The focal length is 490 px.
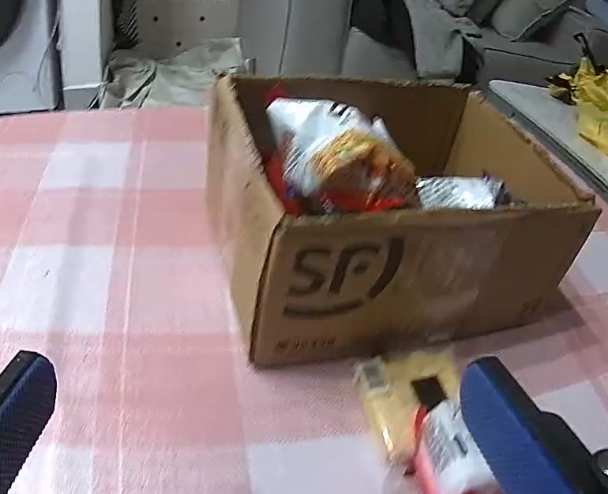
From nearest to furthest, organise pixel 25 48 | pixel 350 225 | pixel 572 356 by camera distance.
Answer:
1. pixel 350 225
2. pixel 572 356
3. pixel 25 48

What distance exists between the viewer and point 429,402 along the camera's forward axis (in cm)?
30.3

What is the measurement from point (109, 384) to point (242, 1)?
7.251 feet

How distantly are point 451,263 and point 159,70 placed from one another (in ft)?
6.340

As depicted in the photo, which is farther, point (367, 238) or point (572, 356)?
point (572, 356)

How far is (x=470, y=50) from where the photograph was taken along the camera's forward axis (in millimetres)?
1770

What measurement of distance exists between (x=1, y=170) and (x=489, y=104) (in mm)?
516

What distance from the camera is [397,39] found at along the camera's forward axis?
158.6 cm

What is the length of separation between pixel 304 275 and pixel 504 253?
0.147 metres

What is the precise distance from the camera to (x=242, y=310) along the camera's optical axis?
0.336 metres

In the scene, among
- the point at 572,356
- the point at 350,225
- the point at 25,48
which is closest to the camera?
the point at 350,225

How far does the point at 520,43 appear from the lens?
6.748 feet

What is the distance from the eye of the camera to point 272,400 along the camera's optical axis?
1.033 ft

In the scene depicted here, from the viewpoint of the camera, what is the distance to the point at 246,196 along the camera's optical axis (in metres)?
0.309

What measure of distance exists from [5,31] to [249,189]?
169.9 centimetres

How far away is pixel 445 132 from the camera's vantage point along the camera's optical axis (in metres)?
0.484

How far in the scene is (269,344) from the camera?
0.315m

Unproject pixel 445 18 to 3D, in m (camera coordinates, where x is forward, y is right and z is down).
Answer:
(1.737, 0.584, -0.895)

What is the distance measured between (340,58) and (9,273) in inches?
56.09

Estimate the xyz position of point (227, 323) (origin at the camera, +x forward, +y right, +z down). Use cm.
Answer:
(36.0, -5.7, 5.7)

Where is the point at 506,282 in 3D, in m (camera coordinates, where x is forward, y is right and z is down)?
(0.349, 0.154, 0.029)

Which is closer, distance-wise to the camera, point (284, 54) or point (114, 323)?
point (114, 323)
